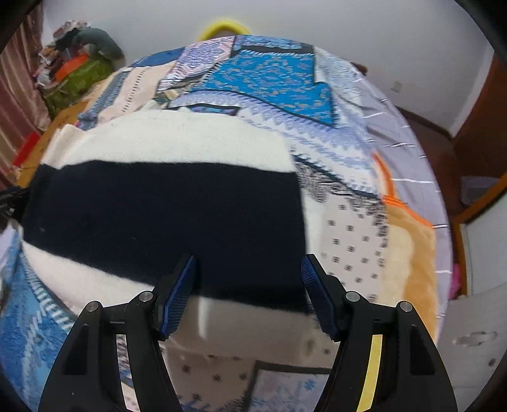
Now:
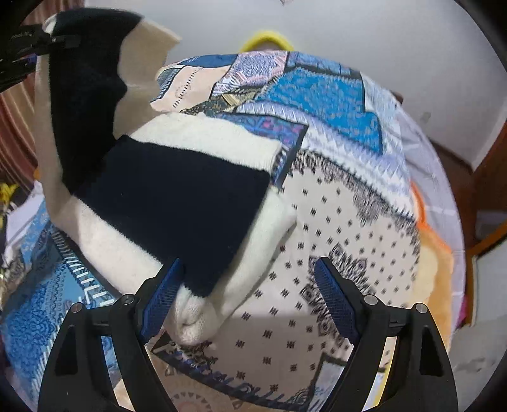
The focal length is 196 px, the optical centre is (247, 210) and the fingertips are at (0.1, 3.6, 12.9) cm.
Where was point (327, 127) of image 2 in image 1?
[264, 106]
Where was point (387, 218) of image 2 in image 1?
[340, 197]
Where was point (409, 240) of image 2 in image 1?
[372, 220]
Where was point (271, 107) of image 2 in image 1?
[202, 96]
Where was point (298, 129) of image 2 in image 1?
[228, 113]
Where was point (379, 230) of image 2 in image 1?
[328, 213]
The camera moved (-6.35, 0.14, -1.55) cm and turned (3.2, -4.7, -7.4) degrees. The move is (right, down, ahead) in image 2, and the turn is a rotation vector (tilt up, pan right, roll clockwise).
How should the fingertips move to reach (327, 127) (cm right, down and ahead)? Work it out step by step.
Same point in image 1: (264, 106)
Lens distortion: too large to triangulate
Depth: about 28.4 cm
Right of the camera: about 13.2 cm
Down from the camera: about -13.8 cm
From the fingertips = (right, down, depth) - fingertips = (13.2, -13.8, 28.4) - (0.1, 3.6, 12.9) = (13.1, -17.4, 15.5) cm
Is that point where the fingertips would close? no
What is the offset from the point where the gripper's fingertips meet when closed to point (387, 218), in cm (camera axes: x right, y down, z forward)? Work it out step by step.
Same point in image 1: (340, 197)
Lens distortion: too large to triangulate
Depth: about 21.1 cm
Right of the camera: about 18.6 cm
Down from the camera: about 1.0 cm
From the fingertips = (right, down, depth) - fingertips = (18.6, 1.0, 21.1) - (0.1, 3.6, 12.9) = (18.5, -2.6, 8.2) cm
Is that point where the fingertips would close? no
